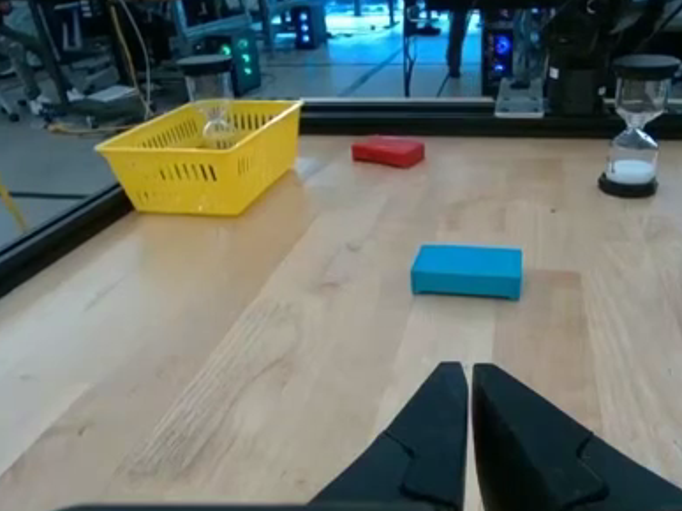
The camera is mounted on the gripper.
From the camera's viewpoint, is the surface at [577, 198] closer in than the surface at [59, 187]?
=> yes
Guess how far the surface at [326, 74] is from the lens.
=> 4475mm
How far away does the surface at [175, 212] sit from the point where this was shot?
=> 466mm
